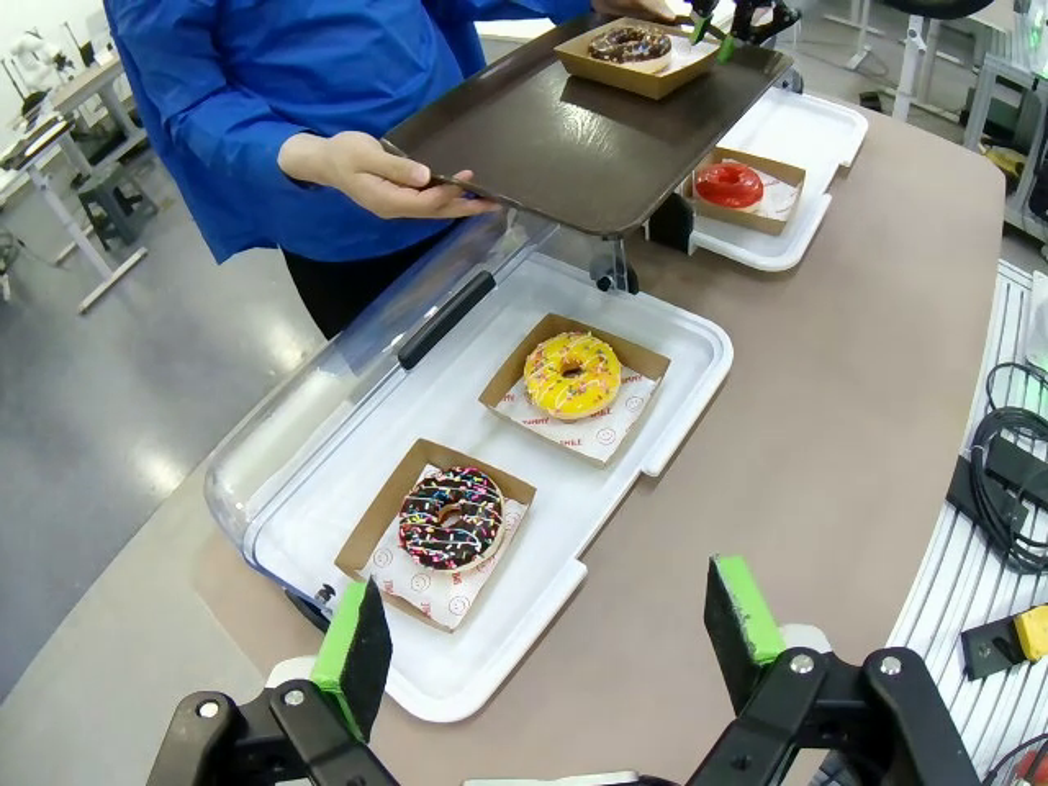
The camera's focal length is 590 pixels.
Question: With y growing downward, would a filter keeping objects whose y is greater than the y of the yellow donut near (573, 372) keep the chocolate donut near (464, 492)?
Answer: Yes.

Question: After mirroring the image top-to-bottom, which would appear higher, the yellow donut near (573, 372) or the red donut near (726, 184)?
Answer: The yellow donut.

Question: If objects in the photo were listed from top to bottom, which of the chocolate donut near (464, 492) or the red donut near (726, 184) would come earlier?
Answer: The red donut.

